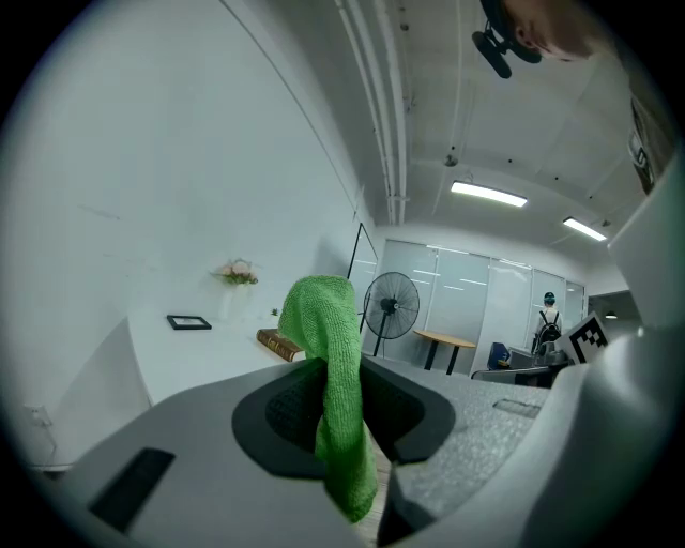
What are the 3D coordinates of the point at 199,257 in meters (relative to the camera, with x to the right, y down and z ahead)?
(-0.591, -0.074, 0.546)

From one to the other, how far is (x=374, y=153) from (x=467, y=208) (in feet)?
7.981

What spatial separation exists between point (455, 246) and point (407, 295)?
203.1cm

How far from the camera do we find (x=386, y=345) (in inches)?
116.65

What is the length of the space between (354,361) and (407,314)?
6.880ft

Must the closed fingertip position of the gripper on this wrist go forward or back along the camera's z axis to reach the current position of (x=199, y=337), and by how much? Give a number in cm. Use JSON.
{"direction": "forward", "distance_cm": 32.4}

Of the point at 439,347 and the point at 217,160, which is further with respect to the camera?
the point at 439,347

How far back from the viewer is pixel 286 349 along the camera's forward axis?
51.5cm

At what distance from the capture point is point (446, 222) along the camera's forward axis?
3.102 metres

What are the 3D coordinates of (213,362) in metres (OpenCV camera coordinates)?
(-0.352, 0.241, 0.345)

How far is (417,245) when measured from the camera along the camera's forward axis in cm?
324.8

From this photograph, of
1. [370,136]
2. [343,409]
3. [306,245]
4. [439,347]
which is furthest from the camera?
[439,347]

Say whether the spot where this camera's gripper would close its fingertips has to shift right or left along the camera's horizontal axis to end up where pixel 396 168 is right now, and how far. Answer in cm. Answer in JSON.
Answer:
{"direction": "right", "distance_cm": 78.2}

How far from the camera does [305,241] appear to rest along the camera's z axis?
1.258 metres

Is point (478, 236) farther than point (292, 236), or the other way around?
point (478, 236)

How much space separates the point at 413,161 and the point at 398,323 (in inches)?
110.51

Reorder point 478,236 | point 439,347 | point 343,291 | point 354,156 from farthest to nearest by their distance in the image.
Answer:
point 478,236 > point 439,347 > point 354,156 > point 343,291

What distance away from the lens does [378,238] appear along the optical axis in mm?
3526

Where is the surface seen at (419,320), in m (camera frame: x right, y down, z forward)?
(1.503, 0.880, 2.891)

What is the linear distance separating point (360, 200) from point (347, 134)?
0.991 m

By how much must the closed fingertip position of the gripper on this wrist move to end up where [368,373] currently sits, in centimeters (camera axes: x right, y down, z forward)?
(0.8, 0.3, -2.6)

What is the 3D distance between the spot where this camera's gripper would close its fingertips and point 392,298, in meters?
1.992

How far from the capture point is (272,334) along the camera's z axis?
1.987 feet

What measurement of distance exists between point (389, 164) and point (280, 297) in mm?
2082

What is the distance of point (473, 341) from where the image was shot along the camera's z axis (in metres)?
2.440

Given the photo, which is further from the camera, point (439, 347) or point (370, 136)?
point (439, 347)

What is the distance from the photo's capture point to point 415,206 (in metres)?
3.387
